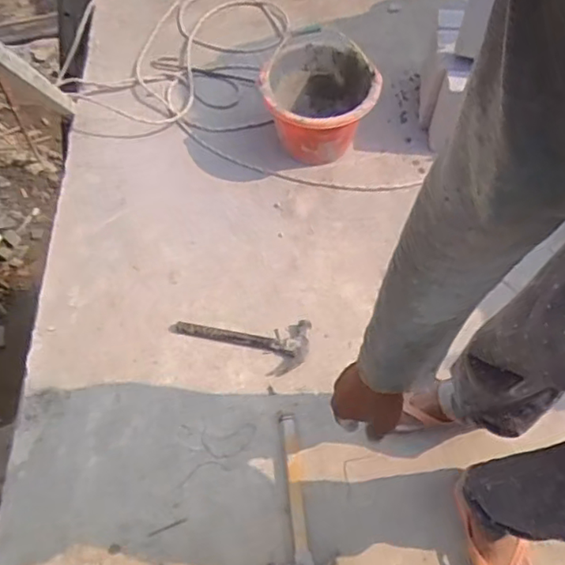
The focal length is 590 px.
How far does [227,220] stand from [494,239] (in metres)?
1.14

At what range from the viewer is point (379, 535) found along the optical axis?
109.1cm

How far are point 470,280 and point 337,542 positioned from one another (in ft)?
2.53

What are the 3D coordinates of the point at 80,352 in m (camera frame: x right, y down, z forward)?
(-0.445, 0.153, 1.291)

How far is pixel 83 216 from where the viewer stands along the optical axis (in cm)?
150.4

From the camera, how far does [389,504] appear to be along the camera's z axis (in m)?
1.13

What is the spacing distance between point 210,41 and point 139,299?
96.8cm

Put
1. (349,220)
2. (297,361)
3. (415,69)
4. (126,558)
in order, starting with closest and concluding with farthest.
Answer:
(126,558), (297,361), (349,220), (415,69)

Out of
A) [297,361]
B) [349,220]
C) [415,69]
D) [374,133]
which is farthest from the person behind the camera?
[415,69]

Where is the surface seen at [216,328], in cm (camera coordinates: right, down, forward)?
(-14.7, 10.3, 132.1)

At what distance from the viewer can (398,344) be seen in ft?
1.80

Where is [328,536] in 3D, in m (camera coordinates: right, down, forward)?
(0.084, 0.463, 1.076)

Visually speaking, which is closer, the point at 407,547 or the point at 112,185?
the point at 407,547

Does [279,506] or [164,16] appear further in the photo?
[164,16]

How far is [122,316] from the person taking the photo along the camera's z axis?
1.35 m

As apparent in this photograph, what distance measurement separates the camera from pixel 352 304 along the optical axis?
1351 millimetres

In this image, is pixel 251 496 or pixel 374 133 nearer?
pixel 251 496

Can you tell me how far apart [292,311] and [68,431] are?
540 millimetres

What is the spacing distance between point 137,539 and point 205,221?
0.76 m

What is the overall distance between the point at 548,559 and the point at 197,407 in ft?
2.35

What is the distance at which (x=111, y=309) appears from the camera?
137.4 centimetres

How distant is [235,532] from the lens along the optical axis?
1.09m

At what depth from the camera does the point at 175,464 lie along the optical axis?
1.17m
